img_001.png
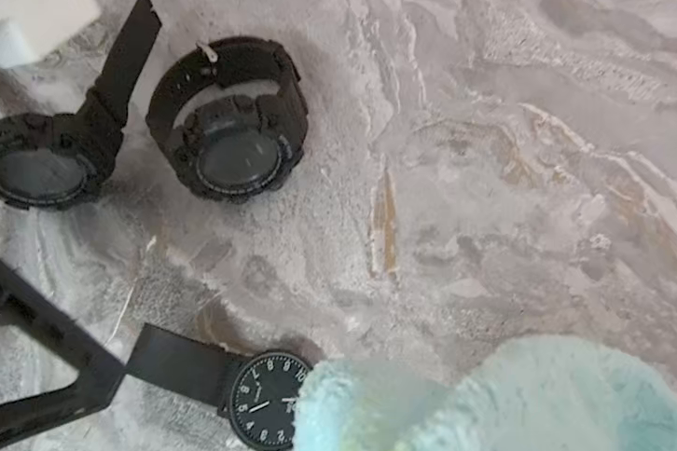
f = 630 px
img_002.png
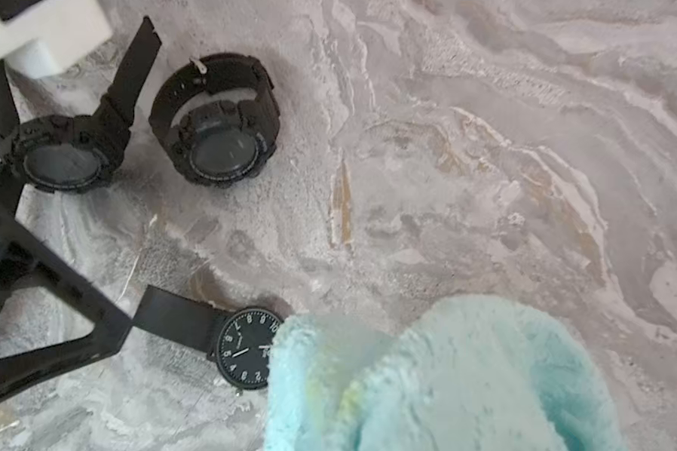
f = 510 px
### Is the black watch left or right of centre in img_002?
Left.

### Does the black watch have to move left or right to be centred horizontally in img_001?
Right.

